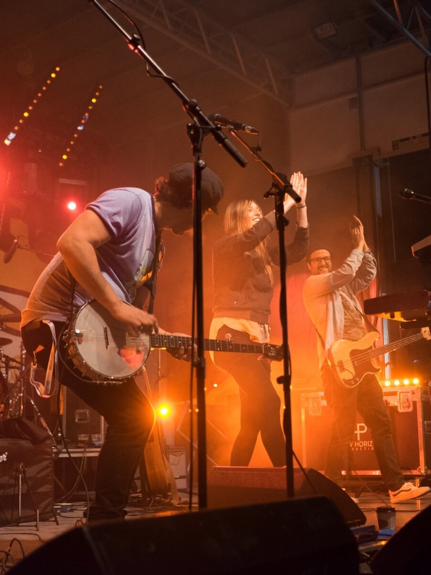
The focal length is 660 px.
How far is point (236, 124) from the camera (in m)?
3.035
